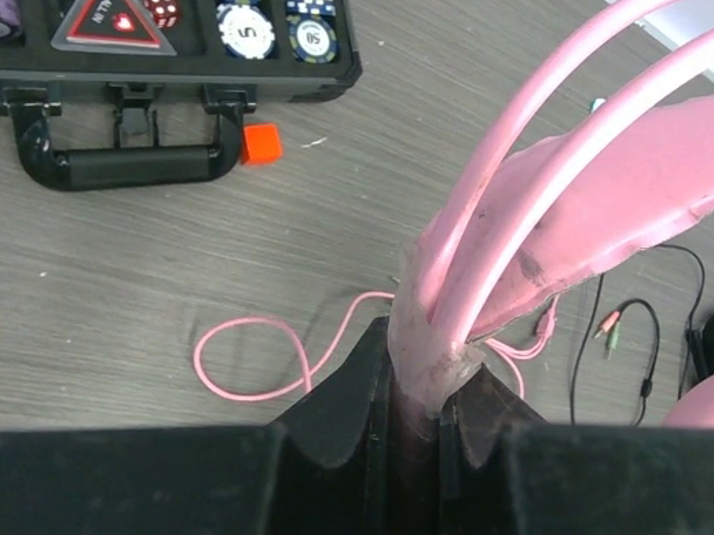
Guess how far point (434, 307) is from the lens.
The range from the camera to point (434, 307) is 10.1 cm.
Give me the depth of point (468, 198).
In this image, the depth of point (468, 198) is roughly 10.4 cm.
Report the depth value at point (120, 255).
Point (120, 255) is at a depth of 42.4 cm.
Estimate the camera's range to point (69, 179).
The z-distance from the camera to point (69, 179) is 39.6 cm.
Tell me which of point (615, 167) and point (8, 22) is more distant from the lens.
Between point (615, 167) and point (8, 22), the one lying at greater depth is point (8, 22).
